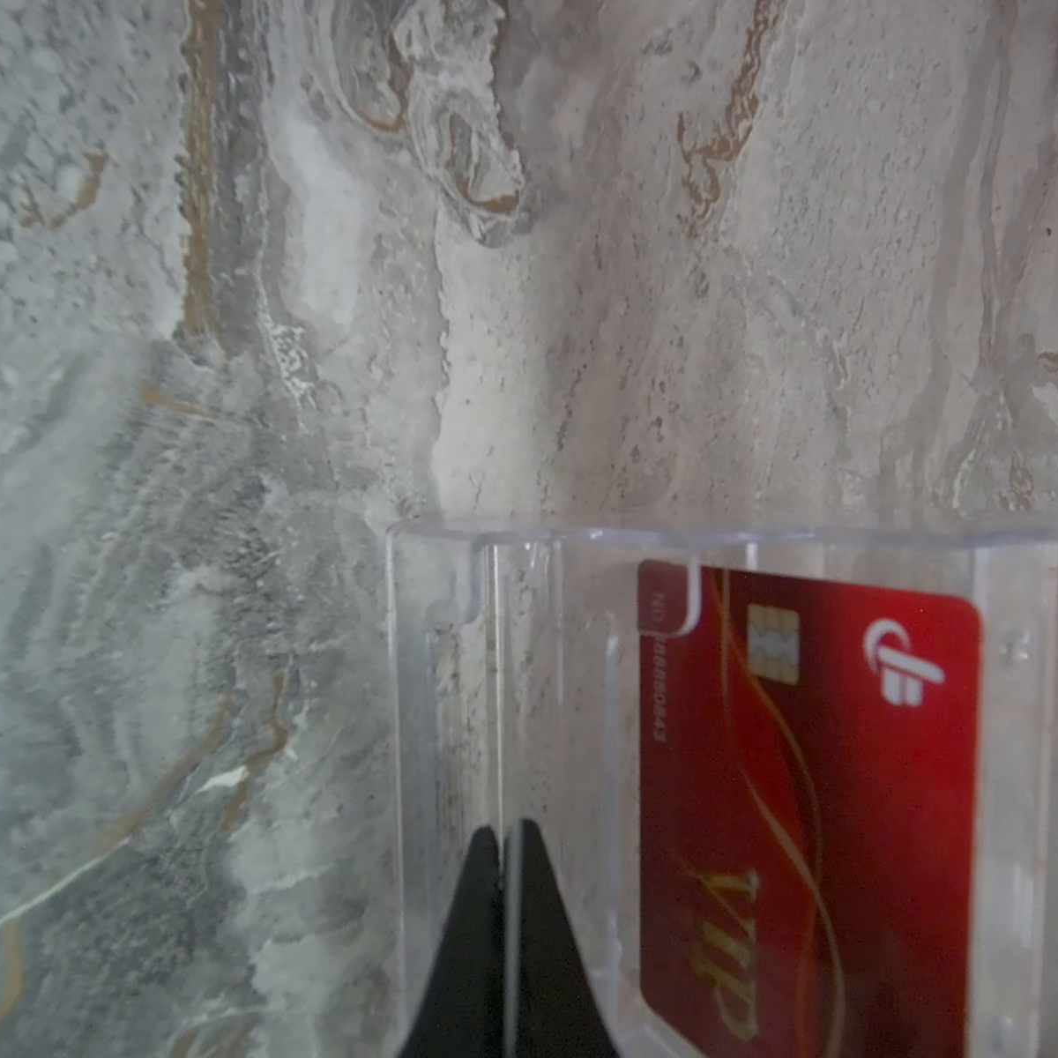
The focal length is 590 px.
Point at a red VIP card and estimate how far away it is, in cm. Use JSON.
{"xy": [808, 707], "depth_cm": 9.2}
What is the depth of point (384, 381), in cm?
11.8
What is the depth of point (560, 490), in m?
0.14
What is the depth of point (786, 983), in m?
0.10
